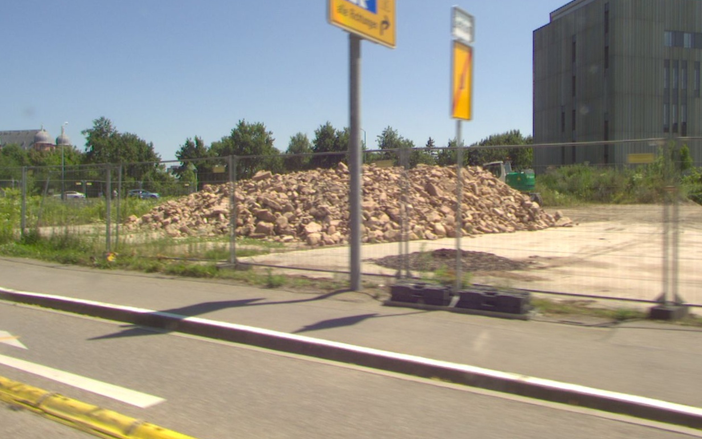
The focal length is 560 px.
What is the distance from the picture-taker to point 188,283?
931cm

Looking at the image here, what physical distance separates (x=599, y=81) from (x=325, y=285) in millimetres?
67605

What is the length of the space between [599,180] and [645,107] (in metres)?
24.1

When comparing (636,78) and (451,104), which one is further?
(636,78)

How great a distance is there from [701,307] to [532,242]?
8.41m

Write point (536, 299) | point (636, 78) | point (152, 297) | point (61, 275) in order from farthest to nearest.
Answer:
point (636, 78) > point (61, 275) > point (152, 297) > point (536, 299)

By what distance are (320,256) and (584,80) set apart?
6670 centimetres

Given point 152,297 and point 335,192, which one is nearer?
point 152,297

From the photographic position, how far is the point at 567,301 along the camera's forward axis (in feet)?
24.6

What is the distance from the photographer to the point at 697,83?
66622 mm

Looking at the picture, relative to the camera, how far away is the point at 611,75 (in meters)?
64.3

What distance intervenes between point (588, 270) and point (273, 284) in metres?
5.80

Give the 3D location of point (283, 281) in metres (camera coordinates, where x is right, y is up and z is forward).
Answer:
(-1.04, -0.92, 8.80)

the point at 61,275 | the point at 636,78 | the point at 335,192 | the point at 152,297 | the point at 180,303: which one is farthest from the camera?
the point at 636,78

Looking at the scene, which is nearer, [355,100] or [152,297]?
[355,100]

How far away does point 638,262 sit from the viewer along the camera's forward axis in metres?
11.3

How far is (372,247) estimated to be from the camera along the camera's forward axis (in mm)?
14199

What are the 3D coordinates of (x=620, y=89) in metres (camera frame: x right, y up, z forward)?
(31.54, 14.61, 63.86)

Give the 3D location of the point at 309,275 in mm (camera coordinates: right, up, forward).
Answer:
(-722, -927, 9837)

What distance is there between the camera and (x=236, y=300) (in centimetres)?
782

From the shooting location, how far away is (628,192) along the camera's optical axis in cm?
4449

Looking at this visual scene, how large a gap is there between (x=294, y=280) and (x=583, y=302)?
174 inches

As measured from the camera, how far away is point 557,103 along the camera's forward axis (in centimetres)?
7507
